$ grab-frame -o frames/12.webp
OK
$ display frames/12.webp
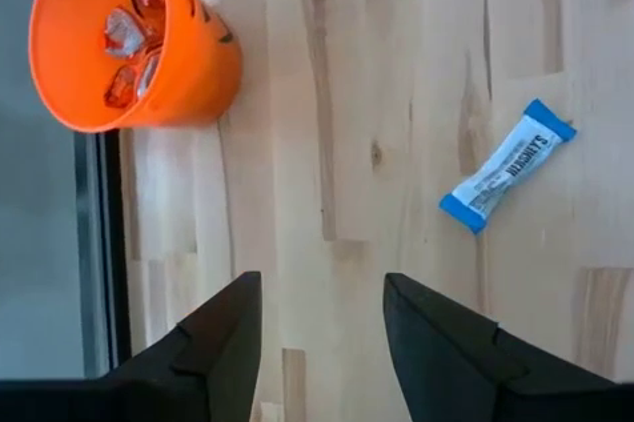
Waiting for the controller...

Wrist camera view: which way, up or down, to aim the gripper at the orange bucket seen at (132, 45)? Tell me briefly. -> Up, as the camera sees it.
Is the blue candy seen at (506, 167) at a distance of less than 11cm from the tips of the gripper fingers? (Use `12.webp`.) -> no
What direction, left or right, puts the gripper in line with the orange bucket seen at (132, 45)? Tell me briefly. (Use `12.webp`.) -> Hmm, left.
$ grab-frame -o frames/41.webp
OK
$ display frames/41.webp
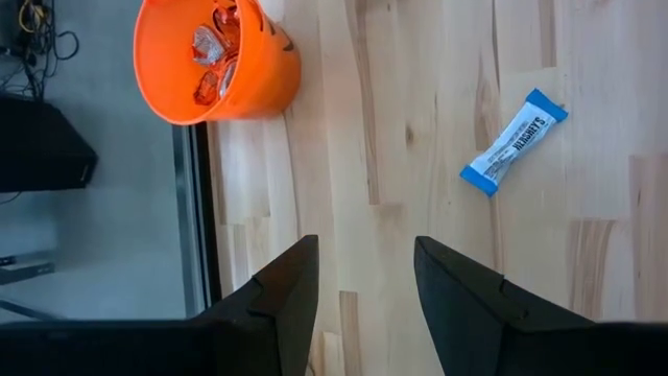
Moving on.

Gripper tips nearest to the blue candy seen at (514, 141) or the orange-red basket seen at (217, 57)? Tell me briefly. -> The answer is the blue candy.
